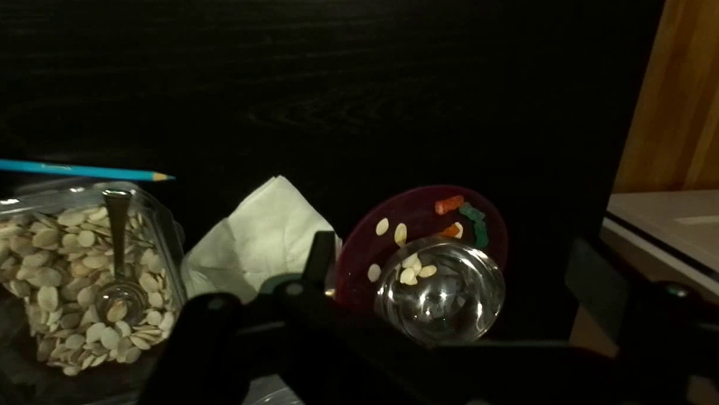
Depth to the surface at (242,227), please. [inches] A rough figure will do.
14 inches from the camera.
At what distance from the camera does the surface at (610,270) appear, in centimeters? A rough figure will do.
It's roughly 13 centimeters from the lens.
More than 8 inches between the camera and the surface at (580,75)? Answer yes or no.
yes
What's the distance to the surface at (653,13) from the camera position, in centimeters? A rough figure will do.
About 39 centimeters from the camera.
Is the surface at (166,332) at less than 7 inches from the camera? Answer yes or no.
no
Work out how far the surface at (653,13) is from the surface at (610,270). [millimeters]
Somewhere around 382 millimeters.
